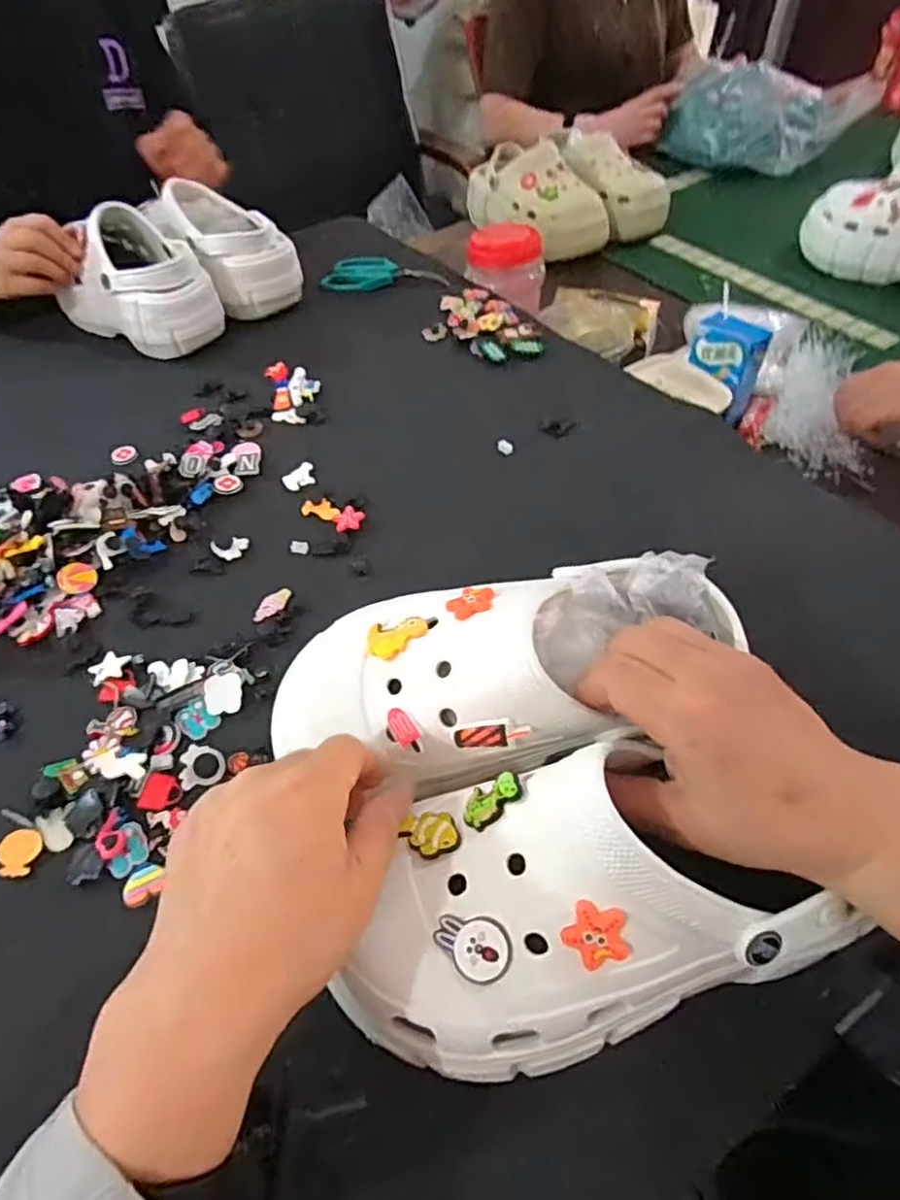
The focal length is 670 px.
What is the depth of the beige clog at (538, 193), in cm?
106.5
